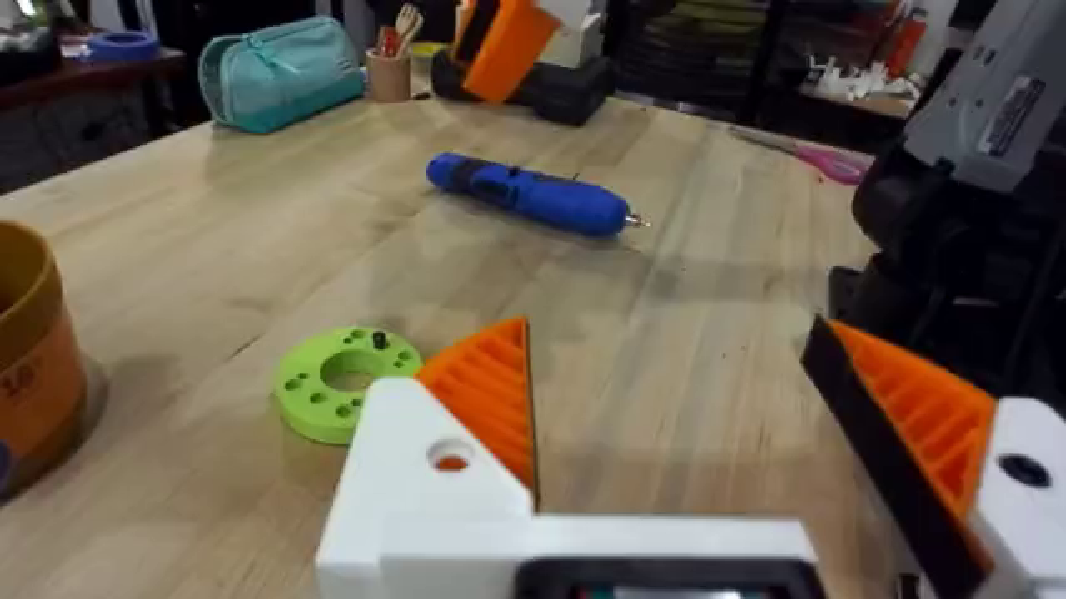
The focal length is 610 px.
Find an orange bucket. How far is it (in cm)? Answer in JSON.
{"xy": [25, 375], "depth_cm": 27.2}
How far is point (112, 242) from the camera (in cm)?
49.1
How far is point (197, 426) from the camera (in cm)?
34.6
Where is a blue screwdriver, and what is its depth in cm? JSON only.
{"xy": [525, 187], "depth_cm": 57.8}
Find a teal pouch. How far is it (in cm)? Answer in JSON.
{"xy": [275, 75], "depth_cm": 69.2}
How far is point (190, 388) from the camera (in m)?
0.37
